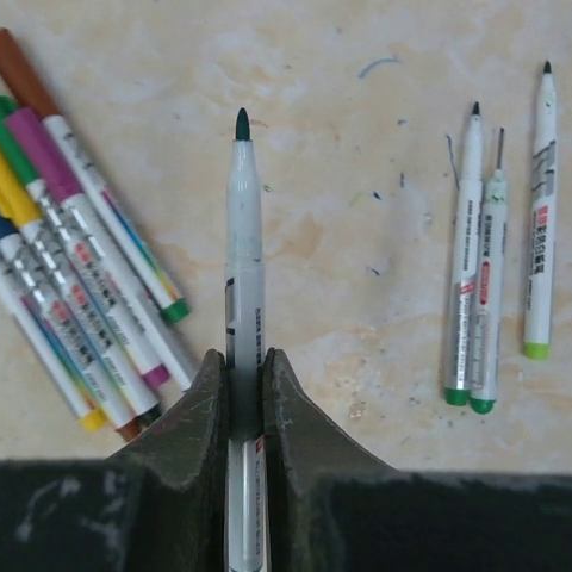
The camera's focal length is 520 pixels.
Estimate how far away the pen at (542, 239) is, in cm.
23.5
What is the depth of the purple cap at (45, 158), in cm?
20.8
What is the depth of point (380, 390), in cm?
23.2
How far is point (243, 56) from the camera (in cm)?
22.7
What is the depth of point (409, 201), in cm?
23.2
